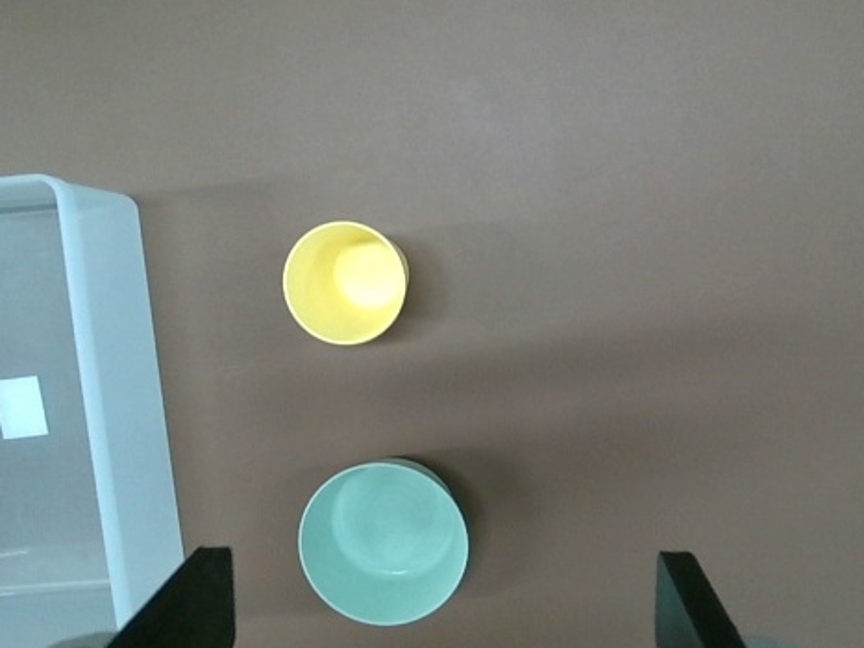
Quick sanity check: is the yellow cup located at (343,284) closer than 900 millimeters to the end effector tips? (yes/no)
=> Yes
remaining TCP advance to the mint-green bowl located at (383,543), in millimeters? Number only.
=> 371
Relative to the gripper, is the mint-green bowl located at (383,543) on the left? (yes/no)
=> Yes
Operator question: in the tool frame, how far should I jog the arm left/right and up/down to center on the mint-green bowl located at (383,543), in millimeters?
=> left by 75 and down by 164
